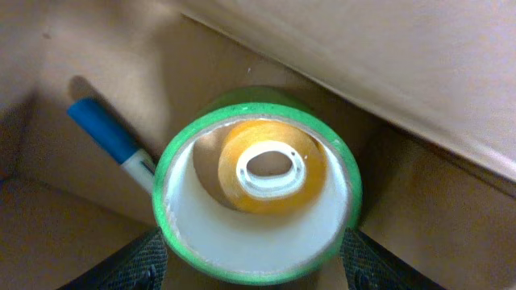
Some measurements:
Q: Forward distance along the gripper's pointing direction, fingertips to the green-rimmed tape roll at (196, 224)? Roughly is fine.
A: 0.04 metres
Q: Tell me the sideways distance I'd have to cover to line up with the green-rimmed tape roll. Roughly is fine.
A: left by 0.03 metres
